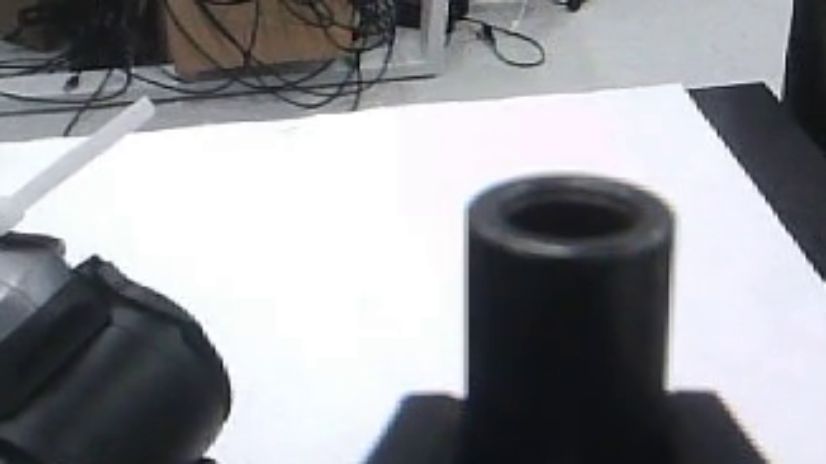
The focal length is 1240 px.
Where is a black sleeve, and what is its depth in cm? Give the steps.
Location: (566, 376)
Edges: (466, 387), (663, 395)
Span in pixels = sqrt((663 - 466)^2 + (395 - 387)^2) = 197 px
True span: about 1.7 cm
Distance = focal length * true span / span in pixels = 1240 * 1.7 / 197 = 10.7 cm
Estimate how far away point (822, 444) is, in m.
0.69
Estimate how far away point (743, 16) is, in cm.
250.1
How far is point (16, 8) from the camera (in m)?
2.08
